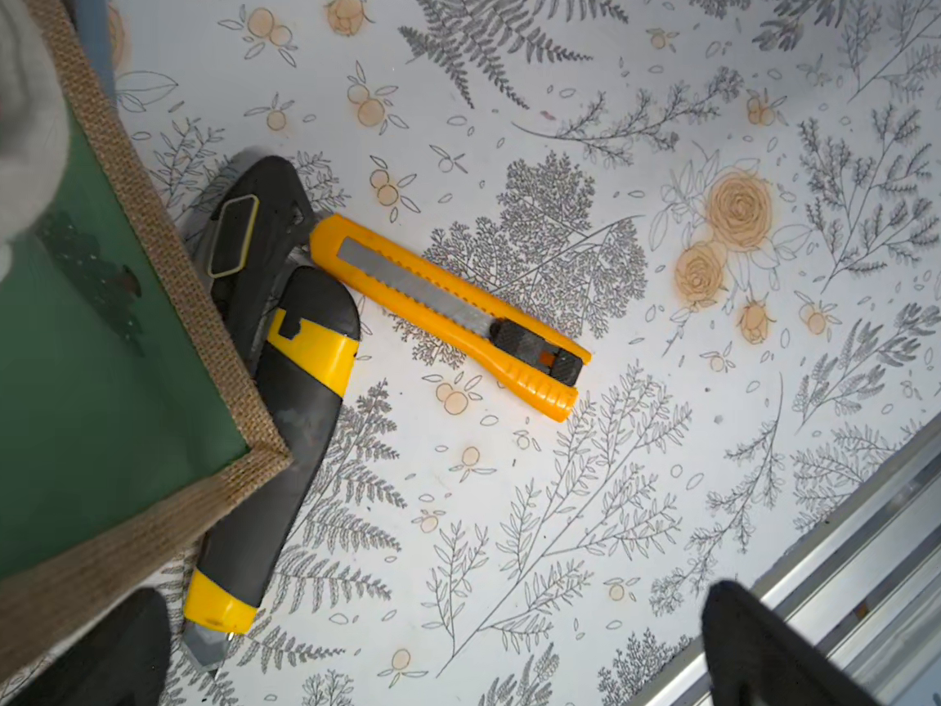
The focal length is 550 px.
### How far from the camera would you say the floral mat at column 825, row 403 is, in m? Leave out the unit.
0.297

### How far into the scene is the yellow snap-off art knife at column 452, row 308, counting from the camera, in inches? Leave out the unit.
10.1

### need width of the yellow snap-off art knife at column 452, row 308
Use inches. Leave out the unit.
1.1

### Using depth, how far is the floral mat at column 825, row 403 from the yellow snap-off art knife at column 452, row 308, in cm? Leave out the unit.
21.2

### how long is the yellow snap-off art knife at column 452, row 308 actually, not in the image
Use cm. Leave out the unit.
13.8

